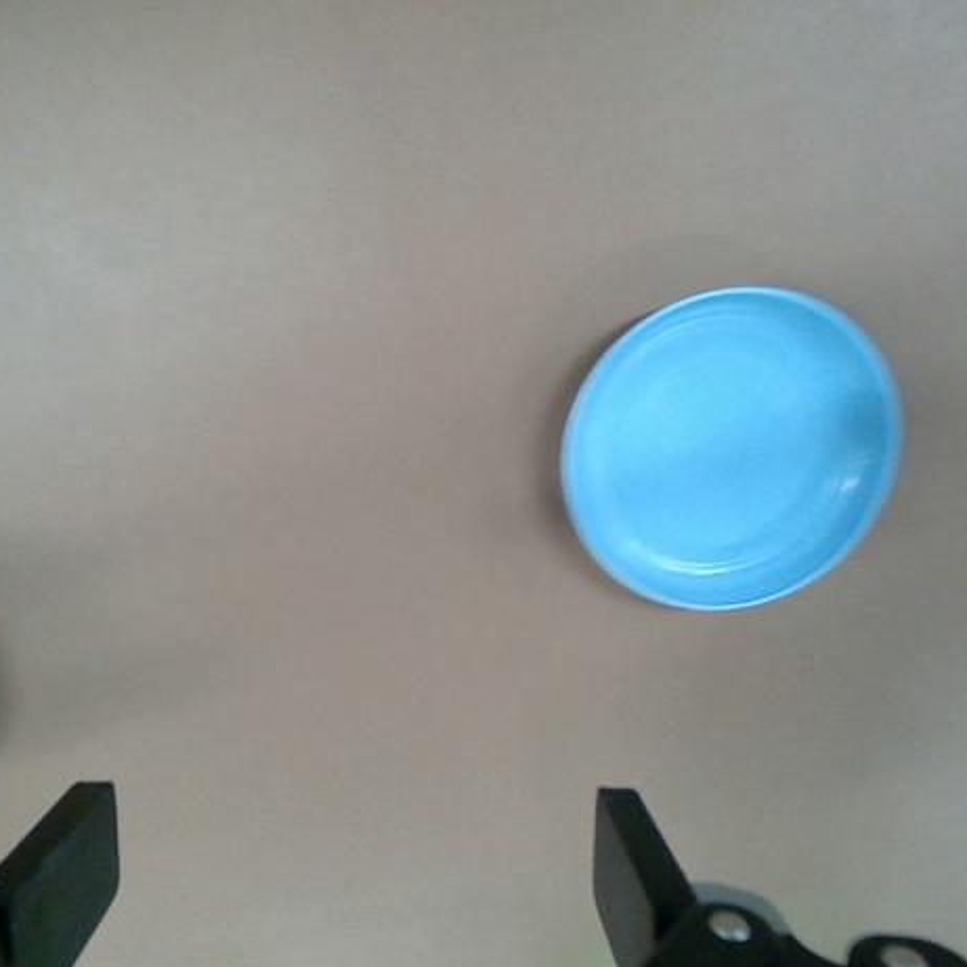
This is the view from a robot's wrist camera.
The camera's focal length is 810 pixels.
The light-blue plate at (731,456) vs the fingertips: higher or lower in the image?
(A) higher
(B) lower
(A) higher

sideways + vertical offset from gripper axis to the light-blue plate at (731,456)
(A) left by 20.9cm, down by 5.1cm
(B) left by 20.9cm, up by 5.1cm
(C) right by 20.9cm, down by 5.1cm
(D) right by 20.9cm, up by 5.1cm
(D) right by 20.9cm, up by 5.1cm

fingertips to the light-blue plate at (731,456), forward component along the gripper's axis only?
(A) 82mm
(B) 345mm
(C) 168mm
(B) 345mm

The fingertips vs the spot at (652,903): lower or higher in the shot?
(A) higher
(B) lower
(A) higher

